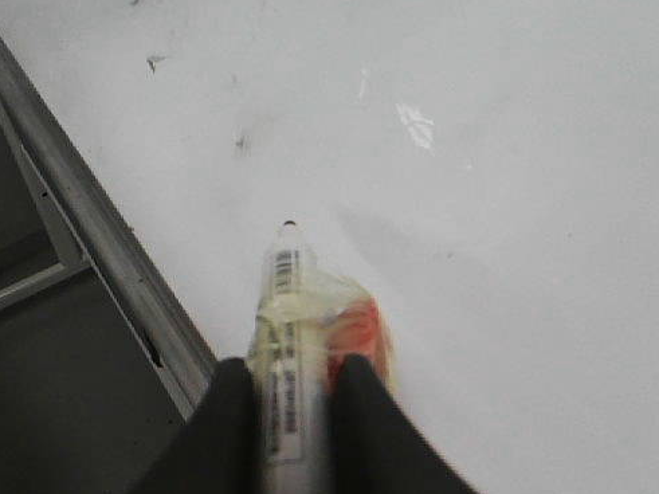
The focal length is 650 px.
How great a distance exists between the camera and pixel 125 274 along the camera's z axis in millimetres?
287

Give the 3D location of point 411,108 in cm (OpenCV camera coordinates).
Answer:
(2.7, -4.5, 21.4)

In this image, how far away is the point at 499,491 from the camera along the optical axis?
0.189m

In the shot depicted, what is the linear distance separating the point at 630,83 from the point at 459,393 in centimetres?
9.8

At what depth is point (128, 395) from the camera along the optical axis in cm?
120.9

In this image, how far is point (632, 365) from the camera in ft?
0.565

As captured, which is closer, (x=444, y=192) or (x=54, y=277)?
(x=444, y=192)

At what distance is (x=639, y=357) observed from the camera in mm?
171

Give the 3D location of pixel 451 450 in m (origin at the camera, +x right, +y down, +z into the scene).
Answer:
(0.036, 0.060, 0.198)

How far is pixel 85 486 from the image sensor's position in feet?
3.669

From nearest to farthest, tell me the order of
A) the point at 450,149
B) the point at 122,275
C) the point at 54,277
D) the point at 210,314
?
1. the point at 450,149
2. the point at 210,314
3. the point at 122,275
4. the point at 54,277

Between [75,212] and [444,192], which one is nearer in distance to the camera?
[444,192]

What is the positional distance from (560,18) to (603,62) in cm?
1.9

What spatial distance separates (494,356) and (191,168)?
0.482ft

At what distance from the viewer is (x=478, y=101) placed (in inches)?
7.92

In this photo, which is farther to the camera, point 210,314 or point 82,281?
point 82,281

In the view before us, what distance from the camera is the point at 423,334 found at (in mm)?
206

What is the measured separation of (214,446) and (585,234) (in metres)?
0.131

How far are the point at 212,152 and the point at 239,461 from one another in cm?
19.8

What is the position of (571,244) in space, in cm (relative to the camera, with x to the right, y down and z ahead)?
(6.6, -0.1, 18.3)

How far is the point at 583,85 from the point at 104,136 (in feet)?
0.714

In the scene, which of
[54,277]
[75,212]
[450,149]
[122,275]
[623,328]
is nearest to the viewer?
[623,328]

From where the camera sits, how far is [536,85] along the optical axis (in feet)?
0.628
